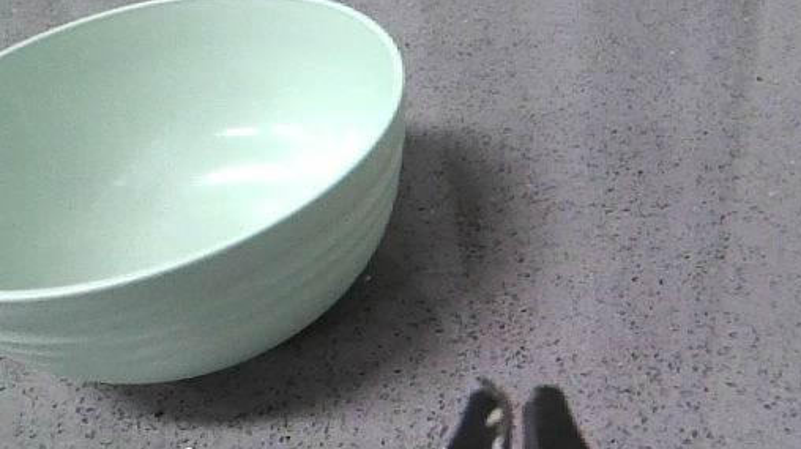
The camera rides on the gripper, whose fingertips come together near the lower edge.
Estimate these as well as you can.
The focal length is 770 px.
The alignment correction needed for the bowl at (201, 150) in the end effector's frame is 15 cm to the left and 3 cm down.
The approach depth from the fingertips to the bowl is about 28 cm.
